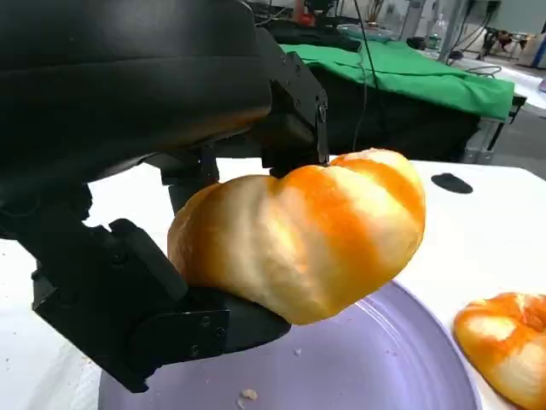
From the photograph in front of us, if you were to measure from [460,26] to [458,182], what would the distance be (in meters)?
1.02

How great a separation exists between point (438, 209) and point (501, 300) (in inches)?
6.97

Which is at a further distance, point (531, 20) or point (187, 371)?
point (531, 20)

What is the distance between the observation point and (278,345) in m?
0.21

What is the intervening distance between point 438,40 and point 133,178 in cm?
145.9

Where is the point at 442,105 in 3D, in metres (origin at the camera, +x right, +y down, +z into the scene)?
(0.365, -0.224, 0.740)

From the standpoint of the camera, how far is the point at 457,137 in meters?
0.79

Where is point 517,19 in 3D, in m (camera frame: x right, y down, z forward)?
(0.734, -0.575, 1.017)

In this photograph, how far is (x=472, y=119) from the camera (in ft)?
2.51

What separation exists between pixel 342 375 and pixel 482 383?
9.1 centimetres

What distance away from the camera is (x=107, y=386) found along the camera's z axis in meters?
0.16

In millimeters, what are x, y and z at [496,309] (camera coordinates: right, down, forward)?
(157, 74, 238)

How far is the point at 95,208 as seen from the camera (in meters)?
0.33

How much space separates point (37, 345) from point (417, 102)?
77.1 centimetres

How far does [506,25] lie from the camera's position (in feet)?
3.47

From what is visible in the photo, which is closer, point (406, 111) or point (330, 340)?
point (330, 340)

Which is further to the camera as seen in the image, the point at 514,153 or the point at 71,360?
the point at 514,153

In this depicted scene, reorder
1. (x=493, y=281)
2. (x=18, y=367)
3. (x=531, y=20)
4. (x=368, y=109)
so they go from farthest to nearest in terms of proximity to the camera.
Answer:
(x=531, y=20) → (x=368, y=109) → (x=493, y=281) → (x=18, y=367)

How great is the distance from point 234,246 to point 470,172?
21.92 inches

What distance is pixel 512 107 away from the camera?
2.516 feet

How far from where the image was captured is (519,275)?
1.044ft

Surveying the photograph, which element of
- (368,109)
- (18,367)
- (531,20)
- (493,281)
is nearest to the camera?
(18,367)

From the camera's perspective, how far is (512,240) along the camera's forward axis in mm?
374
